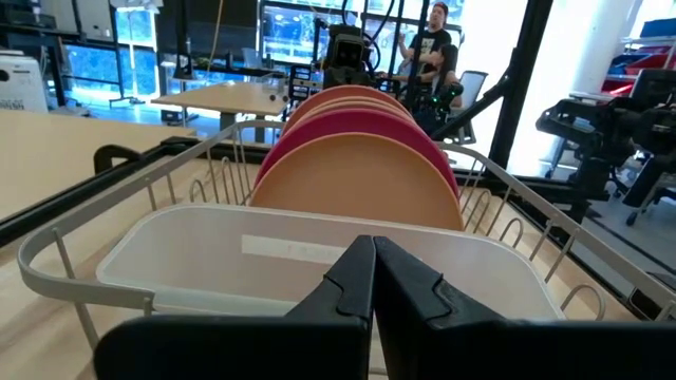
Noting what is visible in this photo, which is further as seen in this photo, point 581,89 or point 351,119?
point 581,89

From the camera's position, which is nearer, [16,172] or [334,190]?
[334,190]

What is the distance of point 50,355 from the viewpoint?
0.762 feet

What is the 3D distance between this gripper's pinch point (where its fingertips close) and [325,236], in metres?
0.07

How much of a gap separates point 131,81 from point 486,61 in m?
3.80

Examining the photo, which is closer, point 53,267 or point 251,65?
point 53,267

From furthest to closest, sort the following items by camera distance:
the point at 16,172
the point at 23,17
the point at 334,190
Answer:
the point at 23,17, the point at 16,172, the point at 334,190

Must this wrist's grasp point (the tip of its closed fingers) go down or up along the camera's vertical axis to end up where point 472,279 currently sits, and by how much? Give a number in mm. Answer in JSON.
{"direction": "down", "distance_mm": 26}

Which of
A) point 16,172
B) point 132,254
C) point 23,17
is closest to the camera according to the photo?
point 132,254

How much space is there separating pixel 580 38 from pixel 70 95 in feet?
17.73

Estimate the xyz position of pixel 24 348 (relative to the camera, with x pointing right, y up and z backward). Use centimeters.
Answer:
(-21.9, -10.8, -23.4)

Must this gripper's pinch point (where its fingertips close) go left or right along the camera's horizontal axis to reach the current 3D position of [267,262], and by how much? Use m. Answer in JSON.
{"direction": "left", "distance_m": 0.050}

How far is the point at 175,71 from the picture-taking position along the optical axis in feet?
11.17

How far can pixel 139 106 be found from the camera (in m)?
3.66

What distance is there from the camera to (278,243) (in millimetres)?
181

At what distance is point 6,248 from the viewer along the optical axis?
363 mm

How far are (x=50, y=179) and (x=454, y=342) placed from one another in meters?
0.77

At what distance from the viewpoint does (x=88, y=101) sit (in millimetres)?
3648

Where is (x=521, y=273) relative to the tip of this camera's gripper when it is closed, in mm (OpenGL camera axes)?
(77, -20, -55)

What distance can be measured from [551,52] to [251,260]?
170.69 inches

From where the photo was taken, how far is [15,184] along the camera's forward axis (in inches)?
22.52

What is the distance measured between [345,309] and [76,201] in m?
0.58

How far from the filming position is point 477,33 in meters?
3.50

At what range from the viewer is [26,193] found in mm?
546

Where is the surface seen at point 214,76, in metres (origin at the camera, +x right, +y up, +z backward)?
(-1.298, 1.198, -3.493)

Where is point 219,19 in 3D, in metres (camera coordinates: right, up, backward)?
(-1.205, 1.713, -3.343)

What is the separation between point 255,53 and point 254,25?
27.4 cm
